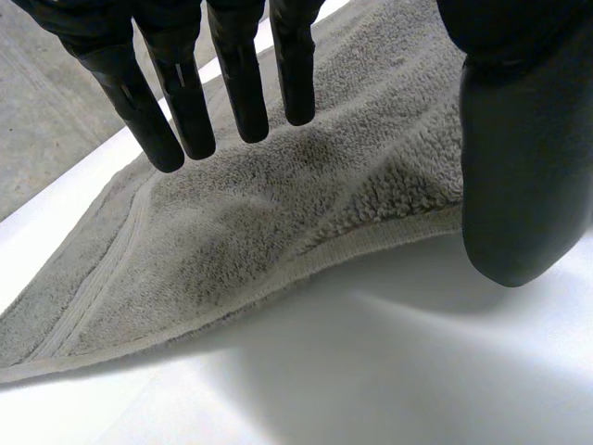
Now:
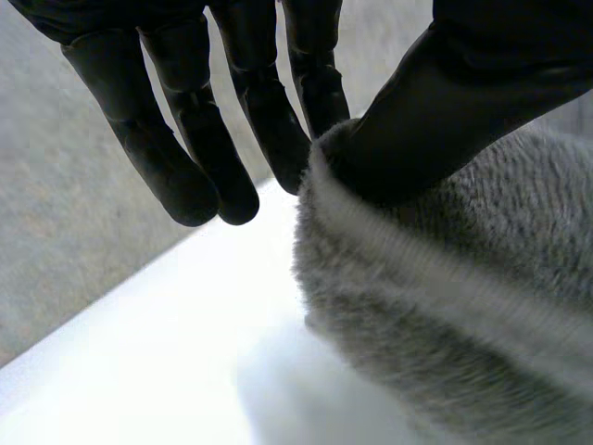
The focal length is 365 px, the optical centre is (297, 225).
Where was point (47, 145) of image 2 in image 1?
out of view
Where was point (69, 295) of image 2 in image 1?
out of view
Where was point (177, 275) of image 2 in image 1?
[4, 241]
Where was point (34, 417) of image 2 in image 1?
out of view
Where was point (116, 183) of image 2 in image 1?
out of view
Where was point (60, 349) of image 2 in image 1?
out of view
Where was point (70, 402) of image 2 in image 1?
out of view
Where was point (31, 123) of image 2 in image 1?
out of view
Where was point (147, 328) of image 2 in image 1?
out of view
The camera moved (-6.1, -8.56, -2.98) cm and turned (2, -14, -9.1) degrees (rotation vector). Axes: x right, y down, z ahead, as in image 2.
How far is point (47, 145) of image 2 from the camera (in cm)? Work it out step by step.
Same point in image 1: out of view, so can't triangulate
Depth ~ 53.4 cm
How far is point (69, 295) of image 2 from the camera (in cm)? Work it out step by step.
Same point in image 1: out of view, so can't triangulate
Depth ~ 59.2 cm
